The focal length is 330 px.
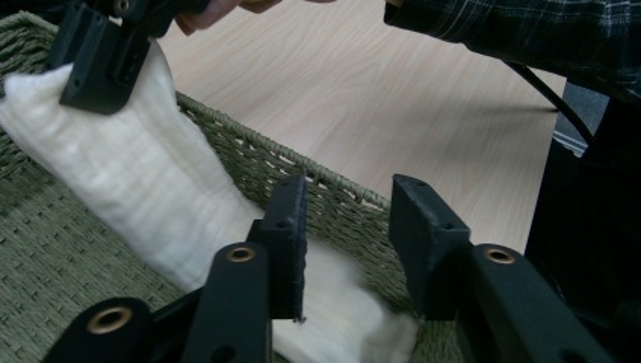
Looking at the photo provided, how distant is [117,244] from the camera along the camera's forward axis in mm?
275

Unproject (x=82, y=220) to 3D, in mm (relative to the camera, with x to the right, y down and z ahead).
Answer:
(-206, 33, 282)

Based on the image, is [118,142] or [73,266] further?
[73,266]

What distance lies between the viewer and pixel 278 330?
0.753 feet

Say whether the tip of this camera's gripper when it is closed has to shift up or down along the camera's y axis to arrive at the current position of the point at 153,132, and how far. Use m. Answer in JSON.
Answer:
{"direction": "up", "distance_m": 0.033}

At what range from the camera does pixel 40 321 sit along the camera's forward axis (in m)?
0.237

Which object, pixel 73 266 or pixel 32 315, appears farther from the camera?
pixel 73 266

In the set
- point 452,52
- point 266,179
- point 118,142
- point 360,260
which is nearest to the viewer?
point 118,142

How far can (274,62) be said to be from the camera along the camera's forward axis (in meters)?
0.434

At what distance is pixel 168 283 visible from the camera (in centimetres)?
26.3

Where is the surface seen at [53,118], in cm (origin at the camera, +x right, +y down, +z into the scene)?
(-11.1, -2.6, 13.5)

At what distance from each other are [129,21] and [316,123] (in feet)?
0.833

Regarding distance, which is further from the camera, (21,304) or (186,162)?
(21,304)

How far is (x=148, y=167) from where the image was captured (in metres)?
0.166

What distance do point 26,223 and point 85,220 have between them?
0.047 meters

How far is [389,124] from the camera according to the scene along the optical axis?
0.386 m

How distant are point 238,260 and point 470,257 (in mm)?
49

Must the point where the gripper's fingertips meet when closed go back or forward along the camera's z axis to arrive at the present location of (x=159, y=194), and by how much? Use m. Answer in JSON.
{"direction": "forward", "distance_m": 0.056}

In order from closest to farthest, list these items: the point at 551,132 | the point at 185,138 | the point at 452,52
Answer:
1. the point at 185,138
2. the point at 551,132
3. the point at 452,52

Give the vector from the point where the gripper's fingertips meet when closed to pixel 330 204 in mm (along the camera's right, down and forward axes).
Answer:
(-3, 7, 96)

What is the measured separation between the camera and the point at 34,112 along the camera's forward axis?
13.0 centimetres

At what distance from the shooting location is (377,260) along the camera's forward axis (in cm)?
23.3

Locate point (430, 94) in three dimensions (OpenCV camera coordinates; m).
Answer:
(0.142, -0.113, 0.425)

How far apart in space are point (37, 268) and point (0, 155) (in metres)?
0.111

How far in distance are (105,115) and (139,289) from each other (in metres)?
0.163

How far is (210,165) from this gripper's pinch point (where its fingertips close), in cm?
10.9

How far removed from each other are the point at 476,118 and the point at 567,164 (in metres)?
0.200
